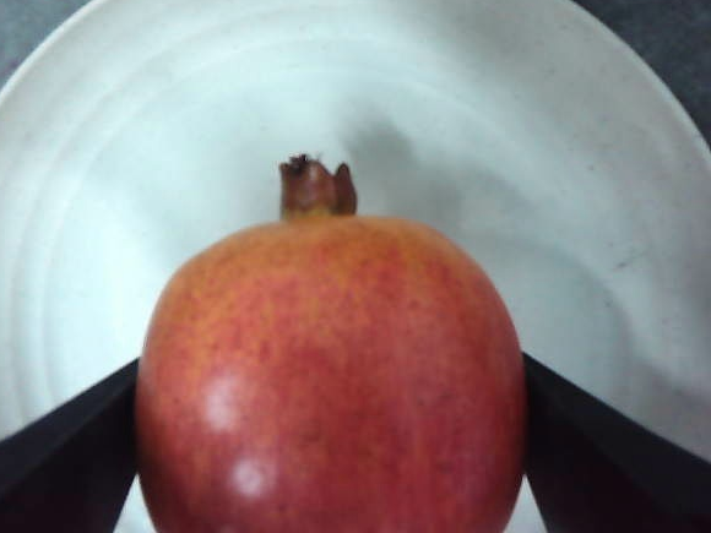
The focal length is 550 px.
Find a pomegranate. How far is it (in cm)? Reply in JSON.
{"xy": [331, 385], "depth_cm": 8.0}
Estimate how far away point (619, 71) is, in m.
0.12
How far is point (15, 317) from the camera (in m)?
0.15
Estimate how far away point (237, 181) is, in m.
0.15
